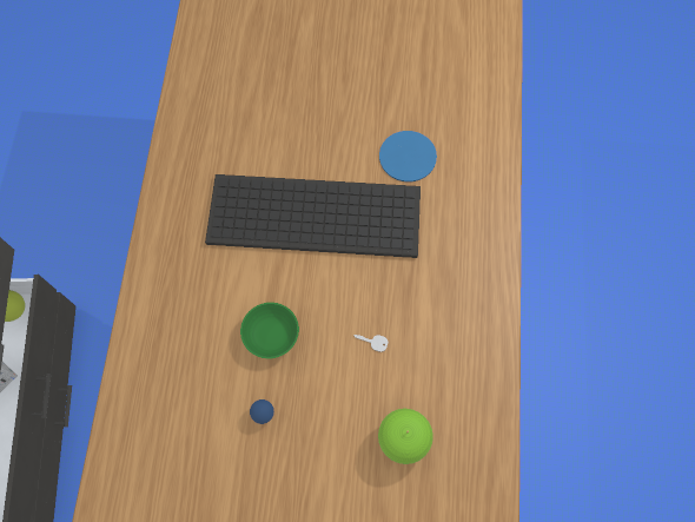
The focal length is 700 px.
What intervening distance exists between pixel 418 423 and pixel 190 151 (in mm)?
630

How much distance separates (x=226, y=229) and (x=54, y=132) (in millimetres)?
1325

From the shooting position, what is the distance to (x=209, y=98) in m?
1.301

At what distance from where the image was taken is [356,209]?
1196mm

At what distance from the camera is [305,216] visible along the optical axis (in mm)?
1192

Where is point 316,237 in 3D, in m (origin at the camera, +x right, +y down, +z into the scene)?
(-0.053, -0.039, 1.177)

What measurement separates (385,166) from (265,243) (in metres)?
0.254

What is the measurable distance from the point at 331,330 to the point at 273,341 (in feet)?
0.311

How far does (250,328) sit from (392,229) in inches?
11.38

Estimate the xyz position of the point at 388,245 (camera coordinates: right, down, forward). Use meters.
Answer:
(0.067, -0.025, 1.171)

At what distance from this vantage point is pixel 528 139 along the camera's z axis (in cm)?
221.7

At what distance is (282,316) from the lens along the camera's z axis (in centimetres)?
113.3

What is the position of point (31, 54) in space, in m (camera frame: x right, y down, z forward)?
(-1.052, -0.685, 2.345)

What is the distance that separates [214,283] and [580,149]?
57.21 inches

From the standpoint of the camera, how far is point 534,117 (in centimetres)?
224.7

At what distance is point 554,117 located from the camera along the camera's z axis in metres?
2.247

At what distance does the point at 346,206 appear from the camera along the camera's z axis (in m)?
1.198

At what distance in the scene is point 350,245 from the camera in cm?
117.4
